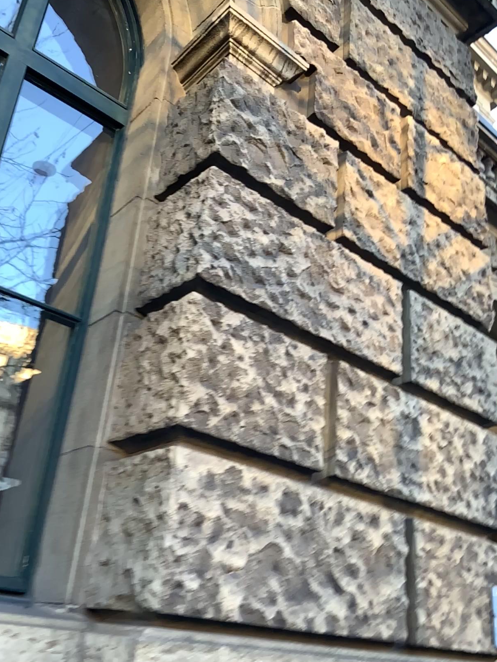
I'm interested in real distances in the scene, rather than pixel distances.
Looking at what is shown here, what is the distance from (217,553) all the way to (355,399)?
34.8 inches

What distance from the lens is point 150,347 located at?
2.14m

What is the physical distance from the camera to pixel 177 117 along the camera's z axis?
8.68 ft

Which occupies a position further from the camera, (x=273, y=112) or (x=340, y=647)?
(x=273, y=112)

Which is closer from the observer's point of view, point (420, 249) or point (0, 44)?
point (0, 44)

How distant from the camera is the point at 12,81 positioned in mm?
2559

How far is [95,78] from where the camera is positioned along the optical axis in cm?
376

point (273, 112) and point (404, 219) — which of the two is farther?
point (404, 219)

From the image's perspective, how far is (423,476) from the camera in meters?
2.67

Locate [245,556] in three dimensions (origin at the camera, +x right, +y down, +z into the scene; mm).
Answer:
(-9, 672, 1940)

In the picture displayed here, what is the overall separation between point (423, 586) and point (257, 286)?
1.29 meters

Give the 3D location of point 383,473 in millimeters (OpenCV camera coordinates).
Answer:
(516, 546, 2508)

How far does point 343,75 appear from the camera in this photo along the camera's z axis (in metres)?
3.18

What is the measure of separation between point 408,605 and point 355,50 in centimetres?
257

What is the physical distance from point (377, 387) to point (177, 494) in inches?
42.3

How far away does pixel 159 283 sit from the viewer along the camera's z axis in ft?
7.43

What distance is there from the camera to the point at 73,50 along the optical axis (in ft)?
12.7

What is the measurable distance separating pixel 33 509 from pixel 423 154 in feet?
8.48

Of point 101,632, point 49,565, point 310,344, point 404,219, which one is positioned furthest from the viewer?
point 404,219

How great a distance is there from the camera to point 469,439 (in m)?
2.95

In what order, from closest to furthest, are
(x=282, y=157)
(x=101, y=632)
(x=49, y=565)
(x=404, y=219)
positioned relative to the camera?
(x=101, y=632)
(x=49, y=565)
(x=282, y=157)
(x=404, y=219)

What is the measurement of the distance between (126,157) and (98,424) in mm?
1205

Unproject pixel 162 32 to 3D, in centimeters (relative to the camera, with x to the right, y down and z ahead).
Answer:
(-39, -137, 302)
